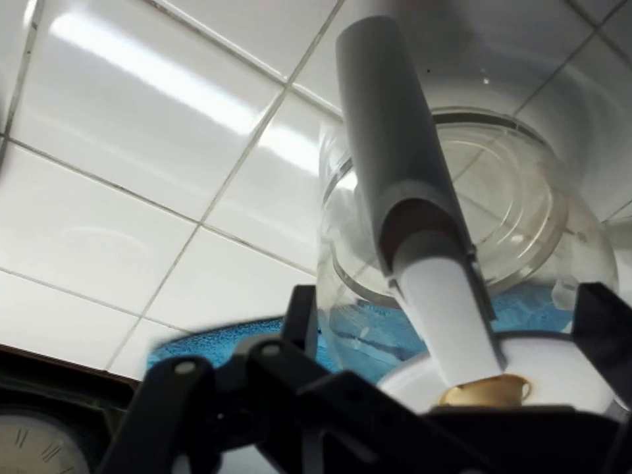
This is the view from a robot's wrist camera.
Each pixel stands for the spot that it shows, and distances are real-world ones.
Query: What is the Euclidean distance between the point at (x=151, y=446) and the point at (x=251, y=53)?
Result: About 0.199m apart.
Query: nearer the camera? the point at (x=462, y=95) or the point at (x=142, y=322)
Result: The point at (x=462, y=95) is closest.
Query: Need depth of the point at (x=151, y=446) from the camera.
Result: 0.087m, roughly.
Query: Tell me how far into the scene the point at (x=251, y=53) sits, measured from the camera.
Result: It's roughly 0.241m from the lens.
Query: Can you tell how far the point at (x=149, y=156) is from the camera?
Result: Looks like 0.284m.
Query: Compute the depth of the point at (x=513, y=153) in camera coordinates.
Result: It's roughly 0.270m from the lens.
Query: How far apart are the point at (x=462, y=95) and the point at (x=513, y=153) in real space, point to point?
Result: The distance is about 0.049m.
